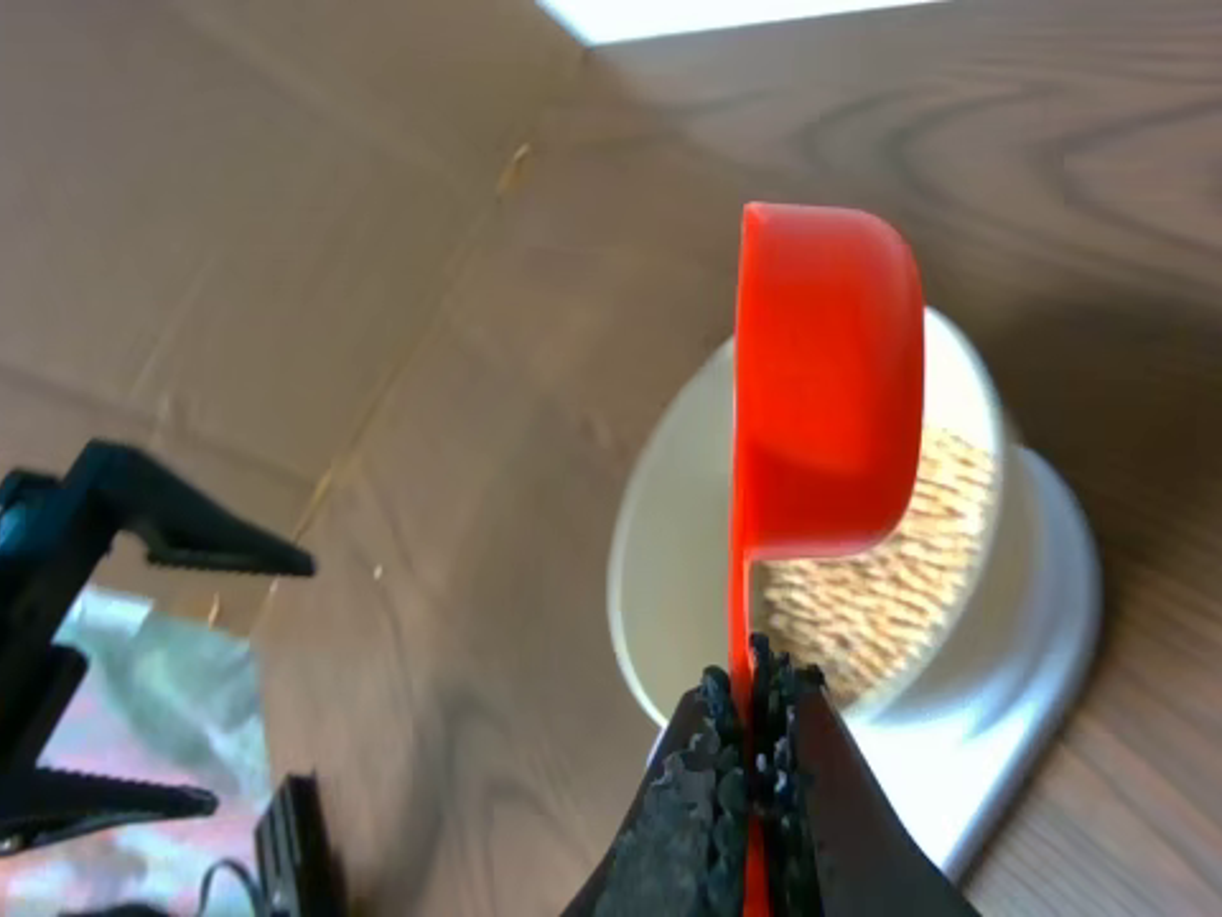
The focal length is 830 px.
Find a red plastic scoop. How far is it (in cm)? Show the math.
Position in the image: (831, 304)
Edges: (734, 458), (915, 464)
Span in the image = √((915 - 734)² + (464 - 458)²) = 181 px
True span ≈ 2.4 cm
Depth = focal length × true span / span in the image = 830 × 2.4 / 181 = 11.0 cm
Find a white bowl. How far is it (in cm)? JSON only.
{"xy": [668, 559], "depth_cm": 34.5}
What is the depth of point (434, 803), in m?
0.550
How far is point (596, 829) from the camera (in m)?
0.432
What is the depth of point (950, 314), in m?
0.401
